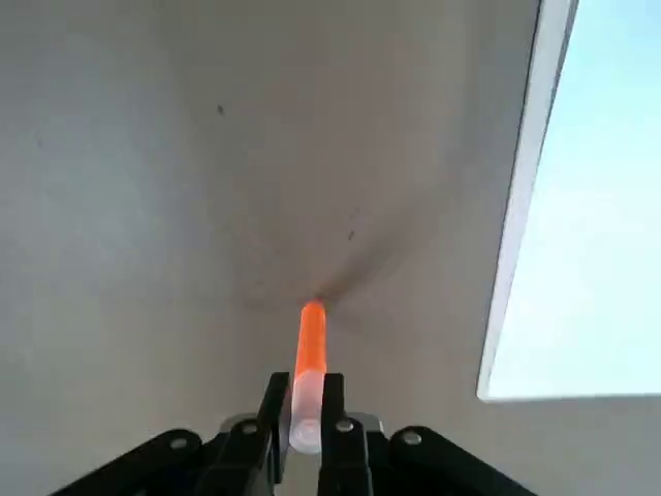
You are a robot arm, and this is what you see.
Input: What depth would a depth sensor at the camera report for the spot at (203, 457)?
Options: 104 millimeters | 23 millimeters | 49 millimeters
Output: 104 millimeters
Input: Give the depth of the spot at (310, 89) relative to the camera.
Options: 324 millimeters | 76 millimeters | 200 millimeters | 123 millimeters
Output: 200 millimeters
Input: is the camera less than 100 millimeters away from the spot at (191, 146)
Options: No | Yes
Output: No
